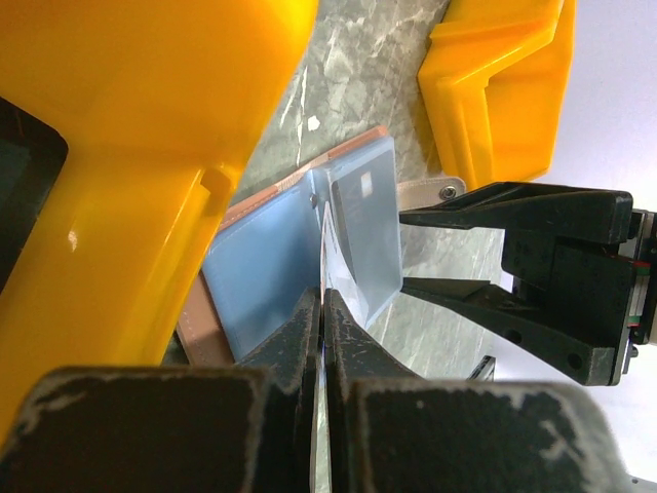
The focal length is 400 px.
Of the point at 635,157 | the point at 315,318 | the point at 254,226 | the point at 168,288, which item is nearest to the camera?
the point at 168,288

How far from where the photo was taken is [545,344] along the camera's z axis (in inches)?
7.96

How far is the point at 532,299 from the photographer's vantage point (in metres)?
0.253

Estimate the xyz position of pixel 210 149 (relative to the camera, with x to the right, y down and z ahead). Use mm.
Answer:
(-21, -18, 73)

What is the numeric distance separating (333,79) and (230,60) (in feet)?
0.490

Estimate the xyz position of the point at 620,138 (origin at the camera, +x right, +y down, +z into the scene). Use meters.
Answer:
(0.461, -0.174, 0.625)

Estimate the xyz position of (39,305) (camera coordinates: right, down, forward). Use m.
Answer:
(-0.053, 0.010, 0.073)

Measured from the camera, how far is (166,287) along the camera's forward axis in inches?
2.96

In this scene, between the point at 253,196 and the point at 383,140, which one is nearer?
the point at 253,196

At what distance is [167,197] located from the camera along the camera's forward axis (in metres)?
0.075

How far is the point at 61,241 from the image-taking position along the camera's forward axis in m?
0.075

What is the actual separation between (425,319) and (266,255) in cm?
24.1

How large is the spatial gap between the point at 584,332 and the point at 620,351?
17 mm

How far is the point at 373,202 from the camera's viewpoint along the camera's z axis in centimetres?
20.0

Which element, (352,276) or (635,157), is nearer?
(352,276)

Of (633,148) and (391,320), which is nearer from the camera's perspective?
(391,320)

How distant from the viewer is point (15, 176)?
88mm

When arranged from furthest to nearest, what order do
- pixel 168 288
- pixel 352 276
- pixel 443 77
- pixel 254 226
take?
pixel 443 77 > pixel 352 276 > pixel 254 226 > pixel 168 288

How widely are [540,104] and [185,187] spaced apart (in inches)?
13.70

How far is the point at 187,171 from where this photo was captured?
7.6 cm

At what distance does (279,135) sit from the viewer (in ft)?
0.525

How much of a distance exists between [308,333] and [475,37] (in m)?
0.232

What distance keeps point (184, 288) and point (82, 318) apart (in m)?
0.021
